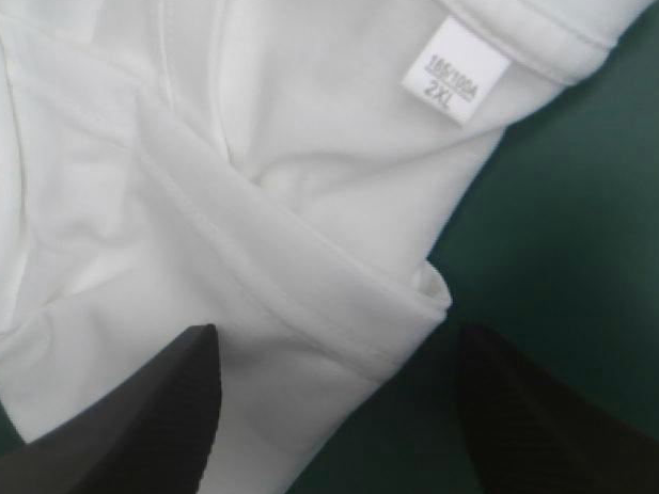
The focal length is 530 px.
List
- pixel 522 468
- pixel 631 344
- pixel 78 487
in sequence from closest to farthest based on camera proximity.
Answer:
pixel 78 487 < pixel 522 468 < pixel 631 344

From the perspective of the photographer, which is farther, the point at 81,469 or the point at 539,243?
the point at 539,243

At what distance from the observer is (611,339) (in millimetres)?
115

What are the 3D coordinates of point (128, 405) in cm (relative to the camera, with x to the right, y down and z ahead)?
(-3.2, 2.5, 8.6)

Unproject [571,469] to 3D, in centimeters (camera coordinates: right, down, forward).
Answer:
(3.1, 2.9, 7.0)

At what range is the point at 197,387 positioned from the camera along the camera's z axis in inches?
4.16

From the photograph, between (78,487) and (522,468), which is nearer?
(78,487)

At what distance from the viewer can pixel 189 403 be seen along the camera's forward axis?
0.334 ft

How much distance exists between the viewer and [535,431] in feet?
0.268

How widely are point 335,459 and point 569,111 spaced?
104 millimetres

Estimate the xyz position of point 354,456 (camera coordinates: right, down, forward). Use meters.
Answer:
(0.006, 0.055, 0.141)

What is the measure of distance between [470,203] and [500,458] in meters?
0.054

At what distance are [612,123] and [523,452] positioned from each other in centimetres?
6.9

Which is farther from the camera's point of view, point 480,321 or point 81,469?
point 480,321

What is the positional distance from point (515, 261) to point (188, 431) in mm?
77

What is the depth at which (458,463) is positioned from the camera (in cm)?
13.0

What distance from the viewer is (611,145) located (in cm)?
11.0

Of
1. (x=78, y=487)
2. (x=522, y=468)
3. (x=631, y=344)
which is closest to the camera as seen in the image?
(x=78, y=487)

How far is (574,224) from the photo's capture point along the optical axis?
0.114m

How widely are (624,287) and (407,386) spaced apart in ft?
0.179

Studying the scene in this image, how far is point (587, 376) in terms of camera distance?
11.6 centimetres

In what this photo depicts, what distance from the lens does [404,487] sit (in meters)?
0.137
